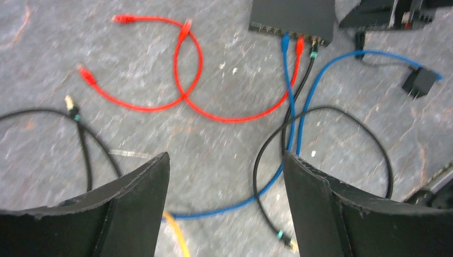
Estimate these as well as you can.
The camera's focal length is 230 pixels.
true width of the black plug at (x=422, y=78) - 4.3 cm
